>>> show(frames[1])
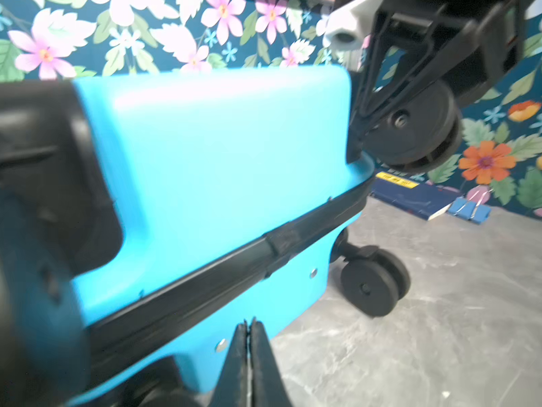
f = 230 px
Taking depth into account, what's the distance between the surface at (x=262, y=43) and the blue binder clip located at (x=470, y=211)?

53.2 centimeters

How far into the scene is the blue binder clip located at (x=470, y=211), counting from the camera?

46.2 centimeters

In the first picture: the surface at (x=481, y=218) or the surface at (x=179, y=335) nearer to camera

The surface at (x=179, y=335)

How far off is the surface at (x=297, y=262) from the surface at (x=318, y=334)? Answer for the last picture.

8.8 centimeters

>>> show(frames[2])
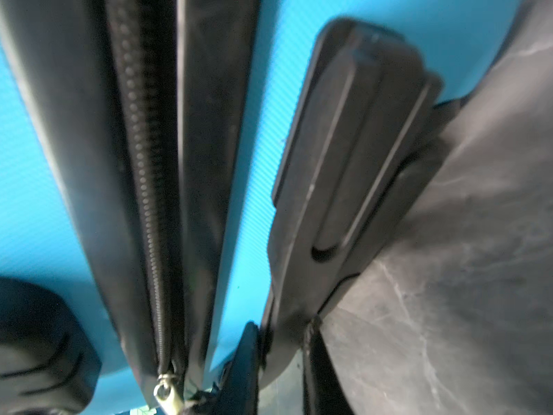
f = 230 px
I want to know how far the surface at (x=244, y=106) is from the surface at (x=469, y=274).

10.0 centimeters

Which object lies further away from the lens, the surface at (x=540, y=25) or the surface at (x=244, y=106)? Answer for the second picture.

The surface at (x=540, y=25)

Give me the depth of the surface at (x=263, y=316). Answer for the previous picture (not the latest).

19.4 centimeters

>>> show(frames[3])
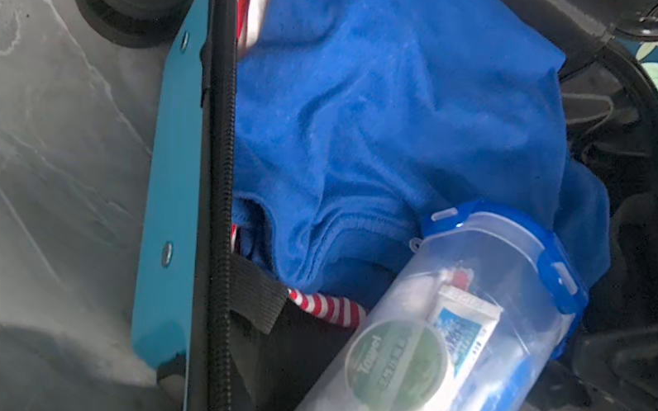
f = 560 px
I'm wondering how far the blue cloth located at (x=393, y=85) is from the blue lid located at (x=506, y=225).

8.9 centimeters

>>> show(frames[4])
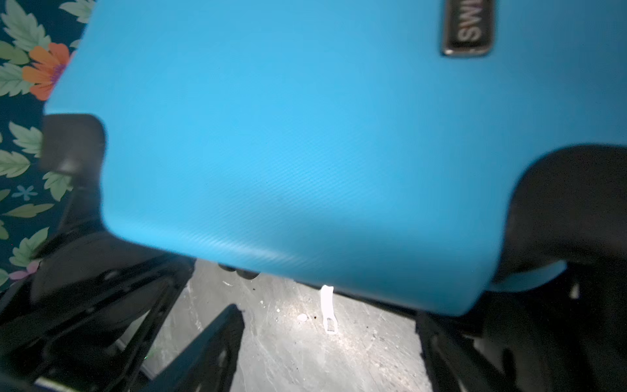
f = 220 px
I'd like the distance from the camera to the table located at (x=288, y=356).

28.7 centimeters

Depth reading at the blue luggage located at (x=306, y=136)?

7.9 centimeters

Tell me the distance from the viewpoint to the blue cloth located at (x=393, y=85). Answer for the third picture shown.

28.2 centimeters

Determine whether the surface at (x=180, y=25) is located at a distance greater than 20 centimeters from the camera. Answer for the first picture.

Yep

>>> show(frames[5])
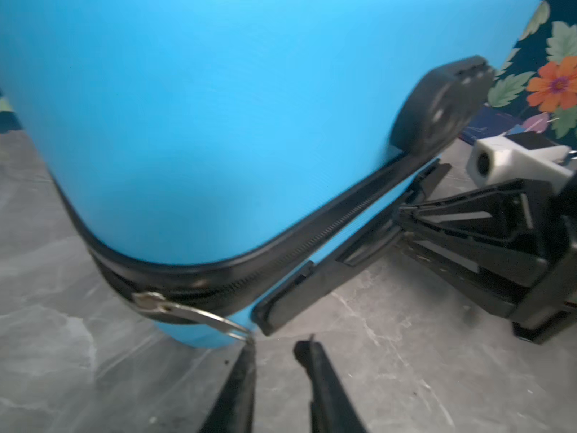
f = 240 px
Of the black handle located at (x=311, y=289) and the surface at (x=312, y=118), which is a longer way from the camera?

The black handle located at (x=311, y=289)

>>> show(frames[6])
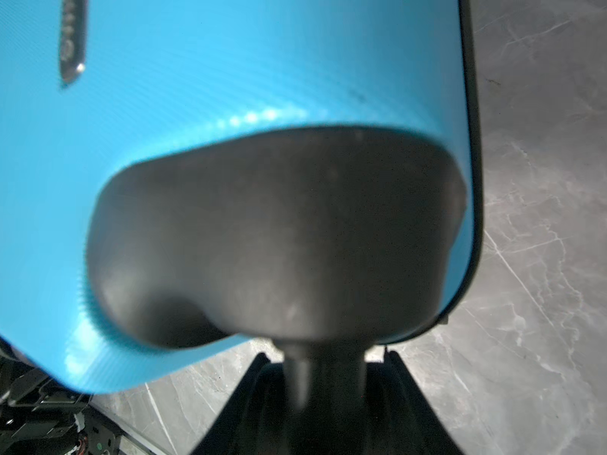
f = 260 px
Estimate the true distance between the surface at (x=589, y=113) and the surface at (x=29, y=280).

37.1 centimeters

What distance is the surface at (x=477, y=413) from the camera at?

24.3 centimeters

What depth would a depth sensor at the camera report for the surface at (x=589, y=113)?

20.6 centimeters

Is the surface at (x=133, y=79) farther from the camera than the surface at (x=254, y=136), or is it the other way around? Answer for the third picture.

The surface at (x=133, y=79)

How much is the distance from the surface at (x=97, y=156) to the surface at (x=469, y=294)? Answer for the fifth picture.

20.8 centimeters

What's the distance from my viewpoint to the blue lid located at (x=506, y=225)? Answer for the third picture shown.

23.9 centimeters

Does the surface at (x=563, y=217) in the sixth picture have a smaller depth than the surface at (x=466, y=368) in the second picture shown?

Nope

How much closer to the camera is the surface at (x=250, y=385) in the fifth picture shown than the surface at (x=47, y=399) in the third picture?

15.4 centimeters

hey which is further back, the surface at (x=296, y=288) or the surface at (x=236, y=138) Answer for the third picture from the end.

The surface at (x=296, y=288)

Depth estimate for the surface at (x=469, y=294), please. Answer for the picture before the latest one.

16.4 centimeters

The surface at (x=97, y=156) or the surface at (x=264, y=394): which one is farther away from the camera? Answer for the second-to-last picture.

The surface at (x=264, y=394)

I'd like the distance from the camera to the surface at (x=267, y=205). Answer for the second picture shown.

6.8 centimeters

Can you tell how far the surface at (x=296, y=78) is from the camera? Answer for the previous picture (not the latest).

6.1 centimeters

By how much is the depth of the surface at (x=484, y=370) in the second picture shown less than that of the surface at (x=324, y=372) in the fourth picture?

18.6 centimeters

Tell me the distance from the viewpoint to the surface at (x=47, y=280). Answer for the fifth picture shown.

19.5 centimeters

